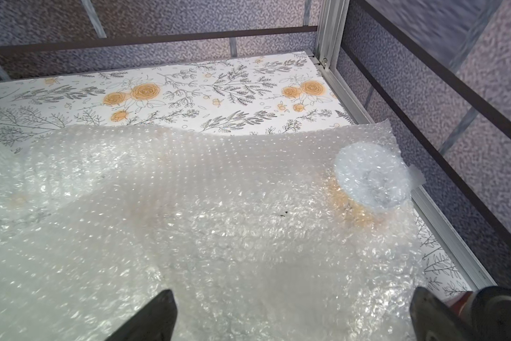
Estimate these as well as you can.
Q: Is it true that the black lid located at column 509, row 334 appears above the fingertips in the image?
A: No.
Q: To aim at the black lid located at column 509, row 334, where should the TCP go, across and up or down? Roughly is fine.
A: The gripper is lined up with the black lid located at column 509, row 334 once it moves 13cm right and 5cm down.
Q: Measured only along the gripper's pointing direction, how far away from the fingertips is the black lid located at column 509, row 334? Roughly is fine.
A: Ignoring sideways offset, the black lid located at column 509, row 334 is ahead of the fingertips along the approach axis by 2cm.
